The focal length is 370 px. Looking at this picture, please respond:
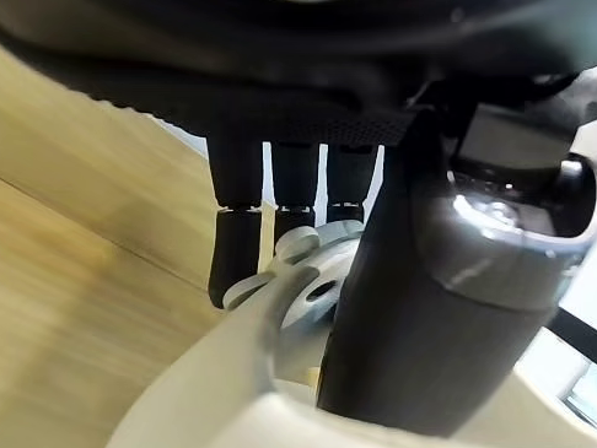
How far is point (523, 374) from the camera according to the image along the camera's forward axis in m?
0.081

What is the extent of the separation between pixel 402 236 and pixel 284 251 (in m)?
0.067

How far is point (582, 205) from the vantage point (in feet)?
0.182

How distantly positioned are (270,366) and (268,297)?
0.021 meters

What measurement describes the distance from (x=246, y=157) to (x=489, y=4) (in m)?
0.109

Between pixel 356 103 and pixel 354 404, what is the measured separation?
2.44 inches

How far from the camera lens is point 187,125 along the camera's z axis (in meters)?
0.073

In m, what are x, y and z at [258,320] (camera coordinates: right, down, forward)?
(-0.009, 0.022, 0.088)

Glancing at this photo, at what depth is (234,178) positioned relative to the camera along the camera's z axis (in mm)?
150

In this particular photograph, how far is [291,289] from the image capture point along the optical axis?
0.101 metres

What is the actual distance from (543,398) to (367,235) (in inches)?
2.19

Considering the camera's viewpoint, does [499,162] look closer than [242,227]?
Yes

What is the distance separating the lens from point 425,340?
0.064 m

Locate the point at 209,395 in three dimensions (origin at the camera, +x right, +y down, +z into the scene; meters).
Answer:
(-0.016, 0.032, 0.073)

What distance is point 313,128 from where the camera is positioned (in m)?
0.071

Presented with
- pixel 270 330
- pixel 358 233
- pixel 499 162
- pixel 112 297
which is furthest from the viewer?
pixel 112 297

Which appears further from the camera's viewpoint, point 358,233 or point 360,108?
point 358,233

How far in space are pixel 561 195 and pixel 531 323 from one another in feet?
0.072

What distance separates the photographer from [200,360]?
0.085 meters

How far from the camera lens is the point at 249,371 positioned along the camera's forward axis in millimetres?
73

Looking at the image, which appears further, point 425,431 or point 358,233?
point 358,233

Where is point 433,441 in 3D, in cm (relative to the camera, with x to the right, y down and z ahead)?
(2.4, 3.9, 6.5)

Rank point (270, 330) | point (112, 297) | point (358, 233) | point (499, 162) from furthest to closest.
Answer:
point (112, 297), point (358, 233), point (270, 330), point (499, 162)
